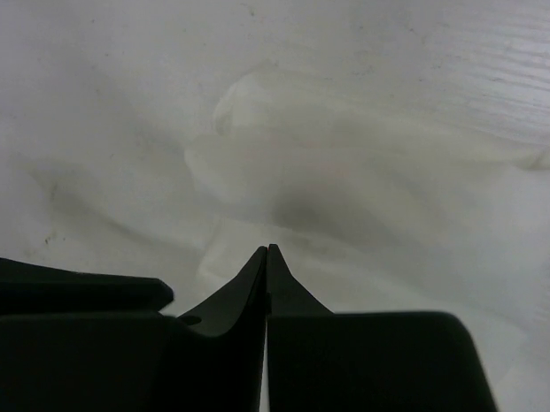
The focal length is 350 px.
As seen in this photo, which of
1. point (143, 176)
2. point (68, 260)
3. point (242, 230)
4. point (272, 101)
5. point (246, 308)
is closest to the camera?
point (246, 308)

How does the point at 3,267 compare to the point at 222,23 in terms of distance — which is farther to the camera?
the point at 222,23

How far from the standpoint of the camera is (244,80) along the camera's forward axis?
191 mm

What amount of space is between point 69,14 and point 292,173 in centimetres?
20.0

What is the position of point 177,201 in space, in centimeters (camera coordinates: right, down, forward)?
(-6.4, -0.3, 23.1)

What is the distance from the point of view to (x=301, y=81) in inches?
6.95

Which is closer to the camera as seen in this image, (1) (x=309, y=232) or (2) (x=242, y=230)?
(1) (x=309, y=232)

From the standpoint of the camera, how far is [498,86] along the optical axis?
0.458 feet

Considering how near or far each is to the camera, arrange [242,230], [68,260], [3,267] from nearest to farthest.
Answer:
[3,267]
[242,230]
[68,260]

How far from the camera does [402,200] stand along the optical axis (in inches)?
6.52

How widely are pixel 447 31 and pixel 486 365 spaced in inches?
6.05

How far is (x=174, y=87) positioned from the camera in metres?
0.214

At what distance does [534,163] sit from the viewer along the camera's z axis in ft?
0.457

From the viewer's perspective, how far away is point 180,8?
7.91 inches

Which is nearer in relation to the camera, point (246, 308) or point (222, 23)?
point (246, 308)

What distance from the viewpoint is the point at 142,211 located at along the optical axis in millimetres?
249

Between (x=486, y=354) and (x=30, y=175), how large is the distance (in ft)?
1.177

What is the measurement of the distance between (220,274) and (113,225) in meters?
0.101

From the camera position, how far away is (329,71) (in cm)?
16.9

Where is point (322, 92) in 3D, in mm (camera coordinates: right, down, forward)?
(24, -56, 173)

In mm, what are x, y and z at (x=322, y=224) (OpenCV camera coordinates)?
(26, 10, 187)

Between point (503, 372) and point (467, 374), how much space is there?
0.561ft

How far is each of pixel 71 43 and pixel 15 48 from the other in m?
0.070
